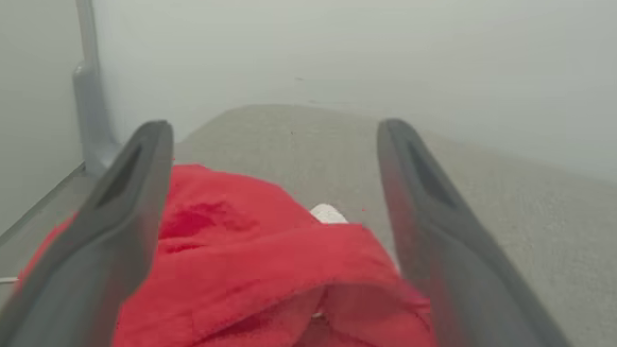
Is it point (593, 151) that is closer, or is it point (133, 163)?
point (133, 163)

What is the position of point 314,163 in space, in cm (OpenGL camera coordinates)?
(0.4, 0.8, -41.9)

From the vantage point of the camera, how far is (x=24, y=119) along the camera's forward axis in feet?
2.27

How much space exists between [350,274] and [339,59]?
0.46 meters

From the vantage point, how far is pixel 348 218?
366 millimetres

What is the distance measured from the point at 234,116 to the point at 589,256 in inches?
12.07

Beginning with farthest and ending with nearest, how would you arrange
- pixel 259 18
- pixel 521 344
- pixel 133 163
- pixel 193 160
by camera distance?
pixel 259 18
pixel 193 160
pixel 133 163
pixel 521 344

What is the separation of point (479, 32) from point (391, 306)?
1.332ft

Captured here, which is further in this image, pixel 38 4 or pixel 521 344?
pixel 38 4

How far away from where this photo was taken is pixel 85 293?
0.07 metres

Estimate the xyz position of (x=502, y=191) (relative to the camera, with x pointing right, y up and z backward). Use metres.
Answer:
(0.146, -0.013, -0.403)

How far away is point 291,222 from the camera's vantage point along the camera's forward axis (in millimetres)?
264

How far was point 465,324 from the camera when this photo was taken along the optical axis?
70 millimetres

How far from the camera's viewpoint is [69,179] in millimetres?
834

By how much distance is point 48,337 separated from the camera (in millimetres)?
65

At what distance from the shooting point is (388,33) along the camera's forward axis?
1.929 feet

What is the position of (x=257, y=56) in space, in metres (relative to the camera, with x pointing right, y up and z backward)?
(-0.069, 0.155, -0.674)

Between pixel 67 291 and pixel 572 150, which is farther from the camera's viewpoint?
pixel 572 150

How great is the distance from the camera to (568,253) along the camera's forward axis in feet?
1.16

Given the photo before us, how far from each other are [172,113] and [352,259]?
2.084 ft

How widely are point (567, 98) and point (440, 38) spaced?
0.487 ft

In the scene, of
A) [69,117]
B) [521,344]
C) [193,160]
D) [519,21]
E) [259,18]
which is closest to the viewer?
[521,344]

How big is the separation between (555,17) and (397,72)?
7.00 inches
